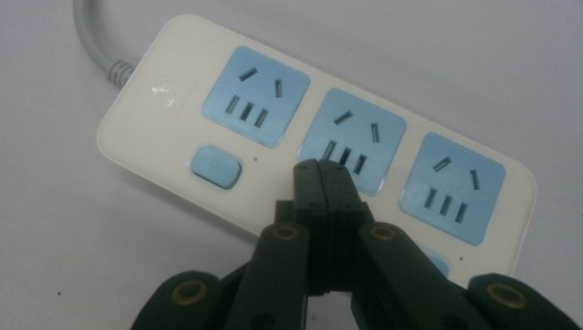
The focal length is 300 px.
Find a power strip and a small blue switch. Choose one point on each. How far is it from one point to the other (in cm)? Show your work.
Power strip: pixel (227, 112), depth ≈ 11.7 cm
Small blue switch: pixel (215, 165), depth ≈ 11.2 cm
Difference in the image plane ≈ 2.1 cm
Depth difference = 11.7 - 11.2 = 0.5 cm
Straight-line distance = sqrt(difference in the image plane^2 + depth difference^2) = sqrt(2.1^2 + 0.5^2) = 2.2 cm
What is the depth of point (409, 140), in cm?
11.5
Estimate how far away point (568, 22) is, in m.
0.16
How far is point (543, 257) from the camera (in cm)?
13.9
